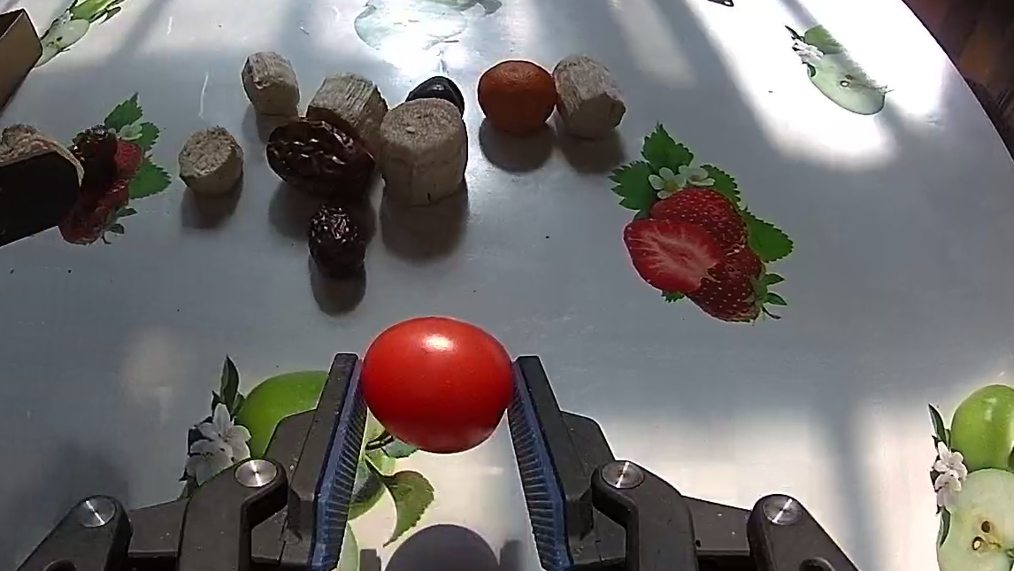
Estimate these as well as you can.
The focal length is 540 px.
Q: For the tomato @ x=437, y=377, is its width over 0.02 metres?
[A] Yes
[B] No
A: [A]
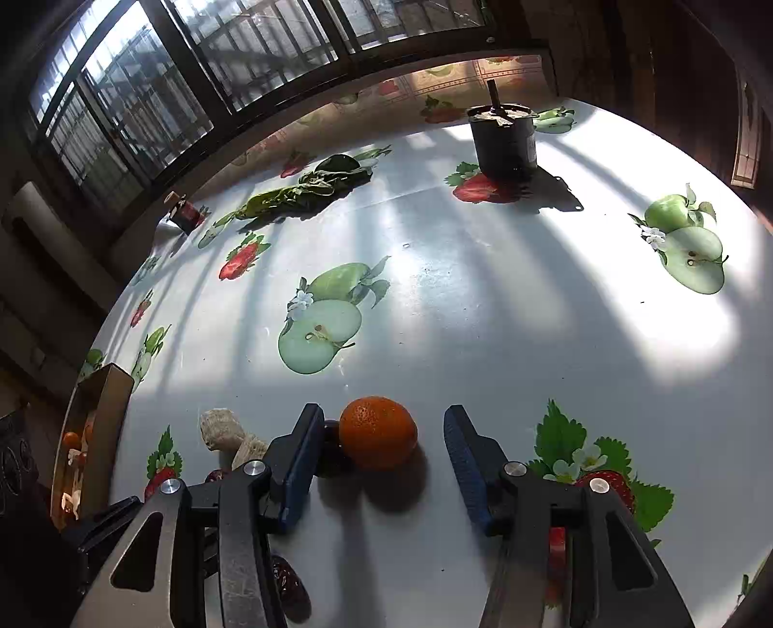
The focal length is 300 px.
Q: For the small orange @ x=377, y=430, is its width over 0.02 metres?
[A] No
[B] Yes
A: [B]
